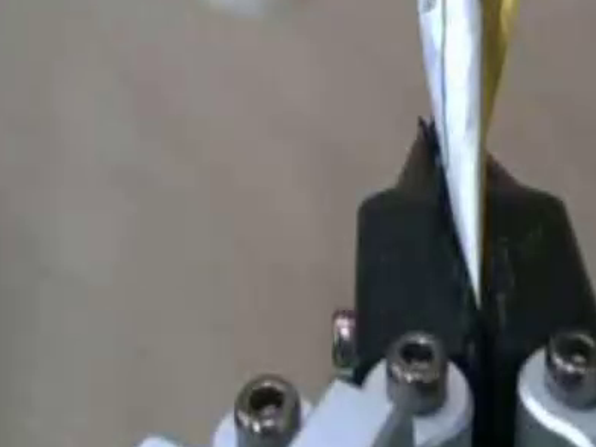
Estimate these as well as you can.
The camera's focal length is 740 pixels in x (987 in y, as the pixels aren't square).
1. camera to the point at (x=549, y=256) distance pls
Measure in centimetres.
The camera is 10.8 cm from the point at (x=549, y=256).
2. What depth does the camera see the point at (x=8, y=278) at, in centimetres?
About 47.7 cm from the camera.
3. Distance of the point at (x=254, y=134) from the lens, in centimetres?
Maybe 44.7 cm.
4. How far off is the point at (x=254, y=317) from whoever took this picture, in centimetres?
About 40.0 cm from the camera.
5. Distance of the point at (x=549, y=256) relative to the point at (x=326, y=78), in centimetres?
Close to 34.2 cm.
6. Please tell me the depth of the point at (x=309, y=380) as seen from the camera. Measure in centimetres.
I'd say 37.2 cm.
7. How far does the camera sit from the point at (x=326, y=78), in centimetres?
Maybe 44.2 cm.
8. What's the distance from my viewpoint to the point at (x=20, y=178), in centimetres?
The point at (x=20, y=178) sits about 50.7 cm away.
